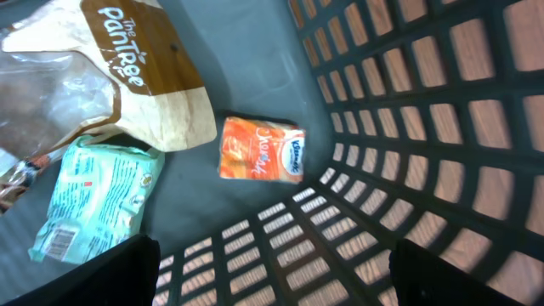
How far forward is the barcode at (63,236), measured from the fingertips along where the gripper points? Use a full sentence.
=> Ignoring sideways offset, the barcode at (63,236) is ahead of the fingertips along the gripper's axis by 9.8 cm.
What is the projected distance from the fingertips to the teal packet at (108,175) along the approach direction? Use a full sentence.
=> Along where the gripper points, the separation between its tips and the teal packet at (108,175) is 11.6 cm.
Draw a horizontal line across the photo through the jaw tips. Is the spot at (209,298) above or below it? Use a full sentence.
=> The spot at (209,298) appears below the jaw tips in the photo.
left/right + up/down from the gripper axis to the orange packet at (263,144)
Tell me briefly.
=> The gripper should go 0.7 cm left and 2.5 cm down.
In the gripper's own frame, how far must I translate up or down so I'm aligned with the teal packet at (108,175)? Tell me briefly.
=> Move the gripper 3.9 cm down.
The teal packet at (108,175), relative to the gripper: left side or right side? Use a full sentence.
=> From the hand's current position, the teal packet at (108,175) is to the left.
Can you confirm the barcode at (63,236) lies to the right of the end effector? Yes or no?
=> No
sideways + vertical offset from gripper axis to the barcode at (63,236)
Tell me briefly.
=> Go 16.9 cm left and 8.5 cm down.
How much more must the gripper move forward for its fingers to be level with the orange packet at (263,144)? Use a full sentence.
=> The orange packet at (263,144) lies ahead of the gripper tips, along the gripper axis, by 14.7 cm.
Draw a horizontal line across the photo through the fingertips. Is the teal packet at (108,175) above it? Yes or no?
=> Yes.
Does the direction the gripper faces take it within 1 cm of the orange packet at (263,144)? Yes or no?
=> No
